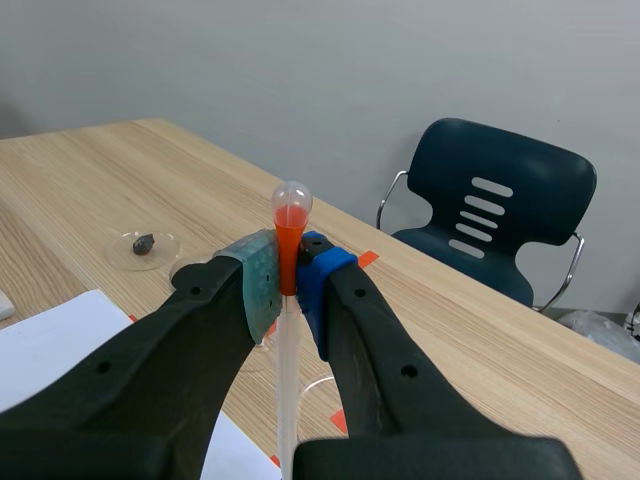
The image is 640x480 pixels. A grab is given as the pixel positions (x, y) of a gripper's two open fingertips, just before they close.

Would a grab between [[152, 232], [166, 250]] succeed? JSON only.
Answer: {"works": false, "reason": "slips"}

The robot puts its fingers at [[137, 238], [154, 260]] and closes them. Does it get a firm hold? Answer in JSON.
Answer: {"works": true}

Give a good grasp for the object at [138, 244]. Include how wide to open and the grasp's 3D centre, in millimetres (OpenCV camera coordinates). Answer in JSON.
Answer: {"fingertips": [[126, 253], [162, 243]], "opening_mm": 46, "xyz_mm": [-238, 14, 513]}

